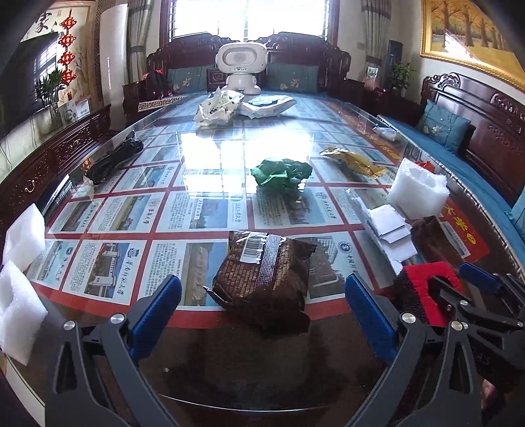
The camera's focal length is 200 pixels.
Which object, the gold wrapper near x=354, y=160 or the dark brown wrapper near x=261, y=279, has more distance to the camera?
The gold wrapper
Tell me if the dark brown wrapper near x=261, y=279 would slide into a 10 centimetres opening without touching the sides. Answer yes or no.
Yes
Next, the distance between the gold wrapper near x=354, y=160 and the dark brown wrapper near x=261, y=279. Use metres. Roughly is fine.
0.25 metres
